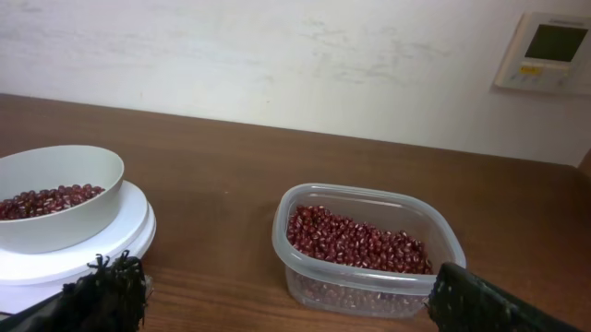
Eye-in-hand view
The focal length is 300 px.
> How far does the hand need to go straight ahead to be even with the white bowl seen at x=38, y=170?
19.8 centimeters.
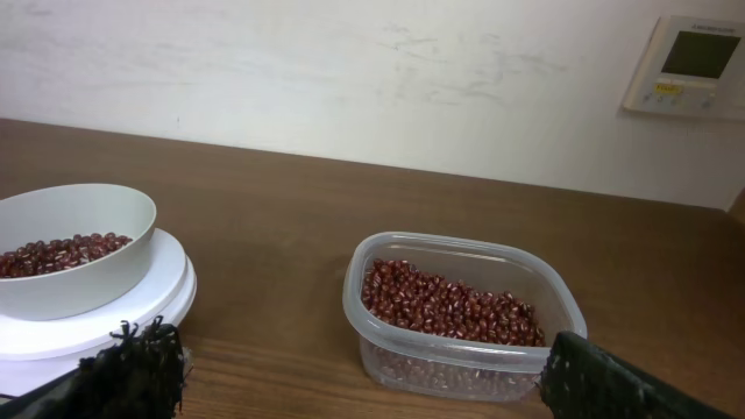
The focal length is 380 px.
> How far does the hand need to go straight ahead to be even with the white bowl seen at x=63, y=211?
20.4 centimeters.
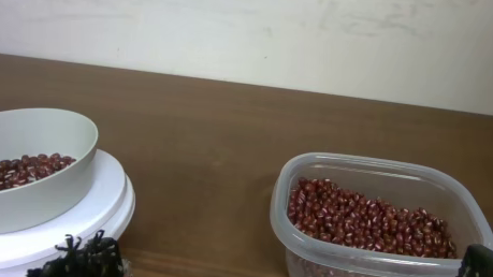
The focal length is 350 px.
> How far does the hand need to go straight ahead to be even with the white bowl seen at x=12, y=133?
20.4 centimeters.
